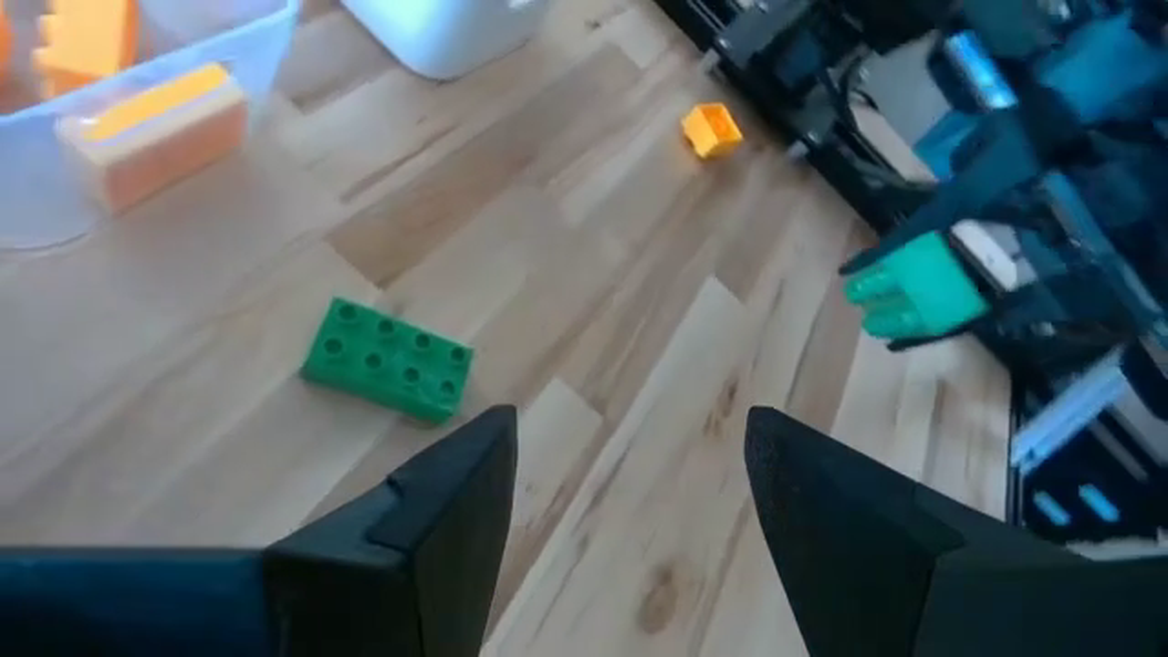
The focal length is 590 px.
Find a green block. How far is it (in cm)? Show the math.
Pixel: (378, 358)
Edges: (317, 336), (463, 387)
Size in pixels = √((463 - 317)² + (387 - 336)²) = 155 px
Actual size ≈ 6.2 cm
Distance from the camera = focal length × actual size / size in pixels = 590 × 6.2 / 155 = 23.6 cm
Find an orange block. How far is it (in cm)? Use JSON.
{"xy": [86, 53], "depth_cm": 22.0}
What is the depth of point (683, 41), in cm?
50.0
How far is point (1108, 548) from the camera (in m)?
0.627
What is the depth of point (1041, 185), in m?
0.235
